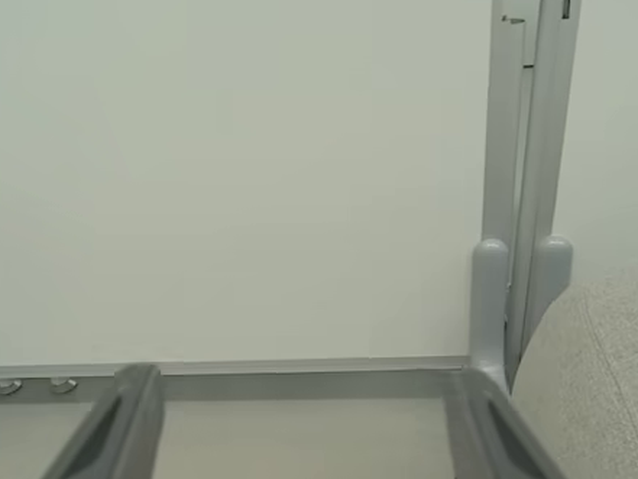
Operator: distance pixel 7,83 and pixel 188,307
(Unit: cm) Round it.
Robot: Roughly 33 centimetres in a straight line.
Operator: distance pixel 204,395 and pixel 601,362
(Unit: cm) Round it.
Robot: Roughly 63 centimetres in a straight line.
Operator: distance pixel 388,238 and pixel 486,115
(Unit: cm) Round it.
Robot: Roughly 17 centimetres in a straight line.
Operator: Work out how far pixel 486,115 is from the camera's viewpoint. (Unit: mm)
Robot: Looks like 758 millimetres.
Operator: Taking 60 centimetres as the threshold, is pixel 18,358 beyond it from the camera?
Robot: Yep
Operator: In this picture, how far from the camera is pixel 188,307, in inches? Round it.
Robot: I'd estimate 34 inches.
